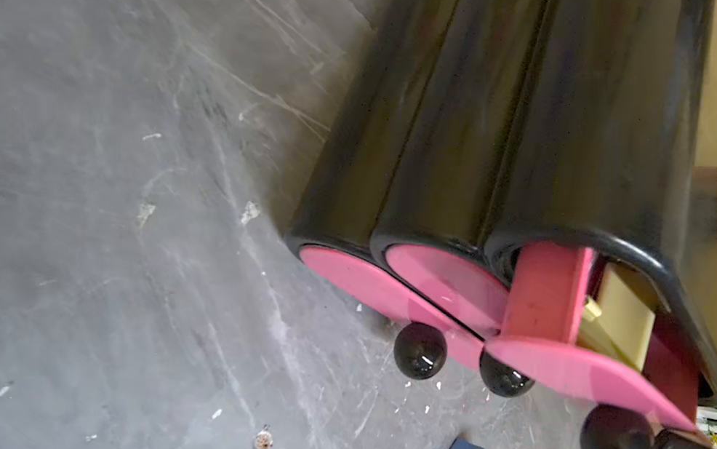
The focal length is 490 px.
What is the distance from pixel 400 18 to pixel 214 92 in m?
0.101

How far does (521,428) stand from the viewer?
1.342 ft

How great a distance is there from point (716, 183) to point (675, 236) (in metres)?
0.058

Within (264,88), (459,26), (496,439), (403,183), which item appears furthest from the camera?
(496,439)

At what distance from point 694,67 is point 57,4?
0.229 metres

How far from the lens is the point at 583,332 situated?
0.150 m

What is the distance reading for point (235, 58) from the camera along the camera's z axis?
0.824 feet

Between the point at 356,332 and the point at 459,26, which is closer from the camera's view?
the point at 459,26

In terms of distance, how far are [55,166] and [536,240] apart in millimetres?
172

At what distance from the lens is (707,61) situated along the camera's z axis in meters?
0.161

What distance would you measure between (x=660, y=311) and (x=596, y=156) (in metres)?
0.065

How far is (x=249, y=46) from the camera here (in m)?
0.255

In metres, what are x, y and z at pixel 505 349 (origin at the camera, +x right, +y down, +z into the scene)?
(0.050, 0.039, 0.154)

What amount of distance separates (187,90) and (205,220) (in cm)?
5.2

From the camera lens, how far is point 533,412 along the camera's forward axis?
0.421 metres

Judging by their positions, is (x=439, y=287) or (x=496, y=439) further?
(x=496, y=439)

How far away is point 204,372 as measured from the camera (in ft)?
0.767

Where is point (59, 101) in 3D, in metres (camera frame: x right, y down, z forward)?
(-0.102, -0.040, 0.208)

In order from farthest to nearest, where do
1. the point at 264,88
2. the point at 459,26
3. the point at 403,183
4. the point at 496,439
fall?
the point at 496,439 > the point at 264,88 > the point at 459,26 > the point at 403,183

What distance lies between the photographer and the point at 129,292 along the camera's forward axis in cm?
21.8

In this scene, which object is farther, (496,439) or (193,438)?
(496,439)

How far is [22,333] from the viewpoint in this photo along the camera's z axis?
0.197 metres

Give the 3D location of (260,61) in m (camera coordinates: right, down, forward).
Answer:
(-0.043, -0.072, 0.259)
